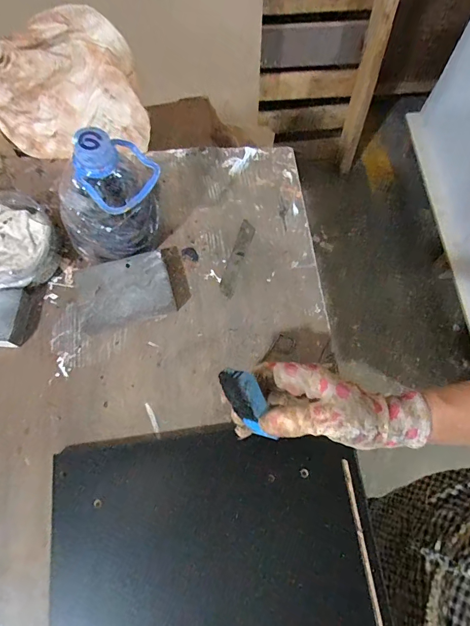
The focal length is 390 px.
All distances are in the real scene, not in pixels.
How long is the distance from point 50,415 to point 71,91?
37.8 centimetres

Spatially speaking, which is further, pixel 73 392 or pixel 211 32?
pixel 211 32

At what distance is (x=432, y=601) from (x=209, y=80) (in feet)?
4.866

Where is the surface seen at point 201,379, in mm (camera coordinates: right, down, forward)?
(-36, 70, 405)

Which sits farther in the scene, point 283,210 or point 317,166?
point 317,166

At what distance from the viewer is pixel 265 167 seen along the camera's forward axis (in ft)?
1.603

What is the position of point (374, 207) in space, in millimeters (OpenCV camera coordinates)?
(554, -418, 1541)

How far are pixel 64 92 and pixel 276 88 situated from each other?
1.017 meters

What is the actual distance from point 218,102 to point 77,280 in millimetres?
1237

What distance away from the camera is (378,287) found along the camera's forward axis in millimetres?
1440

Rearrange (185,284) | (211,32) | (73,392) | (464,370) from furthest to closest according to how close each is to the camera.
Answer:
(464,370), (211,32), (185,284), (73,392)

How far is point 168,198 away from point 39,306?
0.631 feet

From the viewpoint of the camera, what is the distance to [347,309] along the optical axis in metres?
1.407

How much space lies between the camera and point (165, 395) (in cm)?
40.1

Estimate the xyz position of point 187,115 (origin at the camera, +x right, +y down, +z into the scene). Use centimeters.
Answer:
(-8.0, -32.9, 65.6)

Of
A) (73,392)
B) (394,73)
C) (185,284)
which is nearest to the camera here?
(73,392)

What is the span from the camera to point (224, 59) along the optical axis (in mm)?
1226

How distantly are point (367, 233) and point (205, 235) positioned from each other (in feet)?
3.914

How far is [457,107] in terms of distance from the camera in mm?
1257

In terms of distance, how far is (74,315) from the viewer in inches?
16.96

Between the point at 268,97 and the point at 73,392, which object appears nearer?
the point at 73,392

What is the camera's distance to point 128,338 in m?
0.422

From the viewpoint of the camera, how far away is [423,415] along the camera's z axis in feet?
1.035
